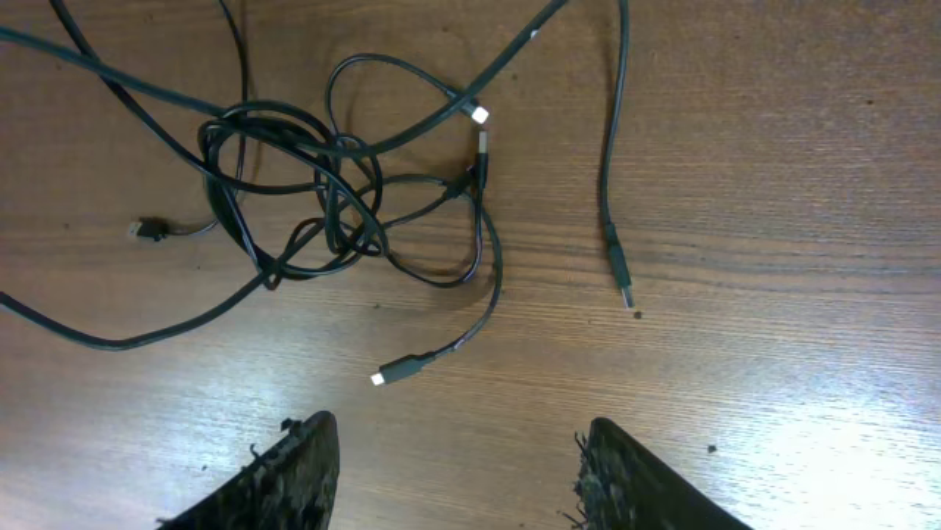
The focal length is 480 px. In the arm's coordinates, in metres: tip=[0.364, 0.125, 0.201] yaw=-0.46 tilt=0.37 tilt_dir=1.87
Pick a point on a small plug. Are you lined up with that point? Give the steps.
Small plug: pixel (149, 228)
Going straight down, the gripper lands at: (556, 268)
Offset right in the picture ~ -0.309 m
Offset up in the picture ~ 0.017 m
Picture right, in the arm's axes = (cos(yaw), sin(yaw)) = (cos(-0.46), sin(-0.46)) = (0.896, -0.444)
Picture up, in the arm's axes = (-sin(yaw), cos(yaw)) = (0.444, 0.896)
Move = offset right * picture right + offset up * picture up = -0.309 * (0.896, -0.444) + 0.017 * (0.444, 0.896) = (-0.269, 0.152) m
Goal = tip + move = (0.364, 0.125) + (-0.269, 0.152) = (0.095, 0.277) m
Distance to move = sqrt((-0.269)**2 + 0.152**2) = 0.309 m
Lined up (within 0.02 m)? 0.309 >= 0.02, so no
